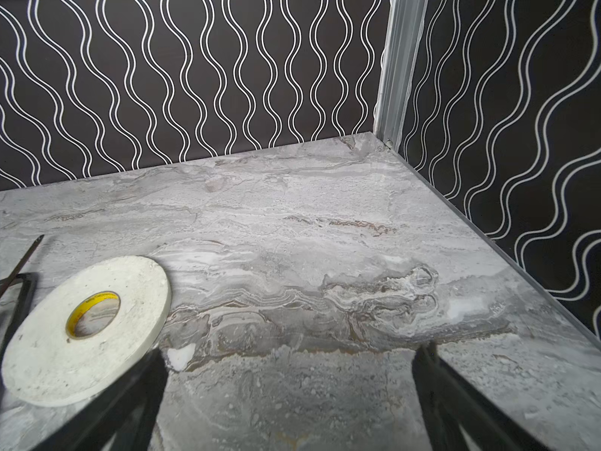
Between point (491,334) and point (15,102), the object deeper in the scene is point (15,102).
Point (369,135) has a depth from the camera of 0.444 m.
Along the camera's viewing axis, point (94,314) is 0.211 m out.
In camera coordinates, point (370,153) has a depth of 0.402 m.
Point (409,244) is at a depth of 0.265 m.
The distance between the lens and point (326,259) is 0.254 m.
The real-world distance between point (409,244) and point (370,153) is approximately 0.186 m.
